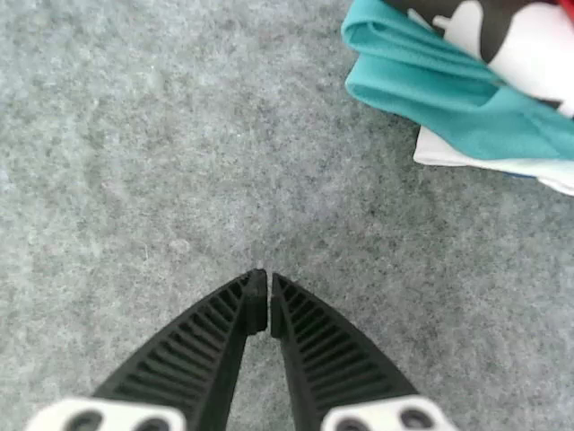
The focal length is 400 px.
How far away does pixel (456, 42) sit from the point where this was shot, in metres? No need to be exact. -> Somewhere near 0.10 metres.
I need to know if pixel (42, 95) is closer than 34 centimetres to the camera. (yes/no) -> Yes
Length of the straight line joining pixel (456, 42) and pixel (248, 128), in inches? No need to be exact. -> Somewhere around 3 inches.
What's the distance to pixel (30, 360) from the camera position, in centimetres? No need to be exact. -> About 13 centimetres.
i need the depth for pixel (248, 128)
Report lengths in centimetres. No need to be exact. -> Roughly 14 centimetres.
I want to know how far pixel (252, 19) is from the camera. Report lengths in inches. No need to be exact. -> Its depth is about 6 inches.
